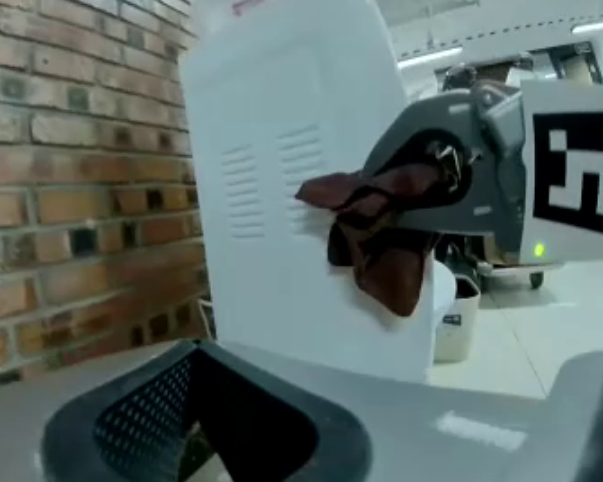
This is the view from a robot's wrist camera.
The point at (283, 220) has a depth from the camera of 31 cm.
In the real scene, the point at (283, 220) and the point at (350, 160) are separated by 10 cm, point to point.
Depth comparison of the point at (350, 160) and the point at (184, 159): the farther is the point at (184, 159).
The distance from the camera to the point at (47, 234) is 25 cm.
